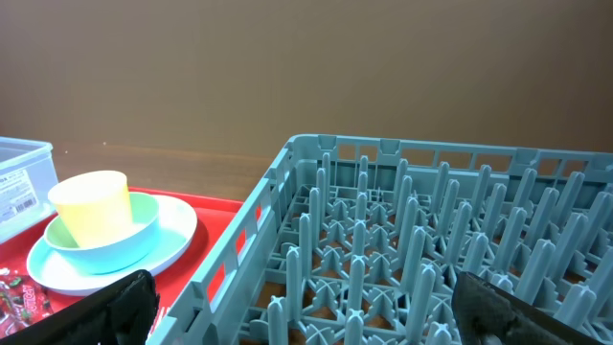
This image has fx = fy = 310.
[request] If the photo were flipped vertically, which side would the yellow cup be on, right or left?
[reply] left
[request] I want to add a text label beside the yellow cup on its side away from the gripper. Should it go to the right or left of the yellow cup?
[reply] left
